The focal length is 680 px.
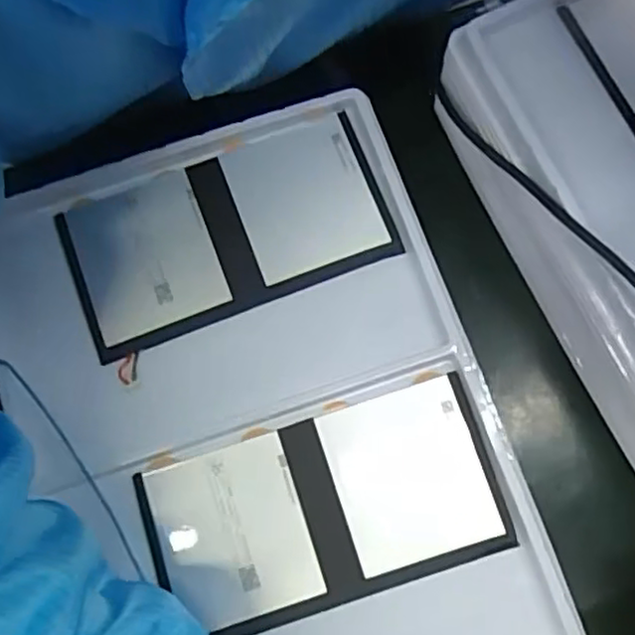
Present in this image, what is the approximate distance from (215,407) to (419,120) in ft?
0.700

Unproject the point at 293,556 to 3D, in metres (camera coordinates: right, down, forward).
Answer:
(-0.012, 0.119, 0.336)

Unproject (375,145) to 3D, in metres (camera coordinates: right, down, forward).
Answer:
(0.033, -0.097, 0.386)

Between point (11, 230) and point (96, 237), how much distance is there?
1.97 inches

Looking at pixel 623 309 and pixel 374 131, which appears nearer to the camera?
pixel 623 309

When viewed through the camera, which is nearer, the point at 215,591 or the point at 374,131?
the point at 215,591

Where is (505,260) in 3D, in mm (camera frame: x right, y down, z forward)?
(109, -33, 397)

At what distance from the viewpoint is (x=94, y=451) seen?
341 mm

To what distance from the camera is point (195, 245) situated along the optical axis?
0.377 meters

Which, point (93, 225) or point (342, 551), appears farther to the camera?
point (93, 225)

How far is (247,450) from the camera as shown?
13.68 inches

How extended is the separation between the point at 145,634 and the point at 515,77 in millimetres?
309

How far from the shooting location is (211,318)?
0.368 meters

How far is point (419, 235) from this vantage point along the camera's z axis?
376mm

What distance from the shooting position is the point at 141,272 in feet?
1.224

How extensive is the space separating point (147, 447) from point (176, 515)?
0.123 ft

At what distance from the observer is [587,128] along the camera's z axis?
1.141 feet

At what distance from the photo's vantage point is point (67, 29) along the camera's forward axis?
264 mm

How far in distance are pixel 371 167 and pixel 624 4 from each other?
0.510 ft

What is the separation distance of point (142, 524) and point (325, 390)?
115mm

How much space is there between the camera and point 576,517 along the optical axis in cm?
36.6
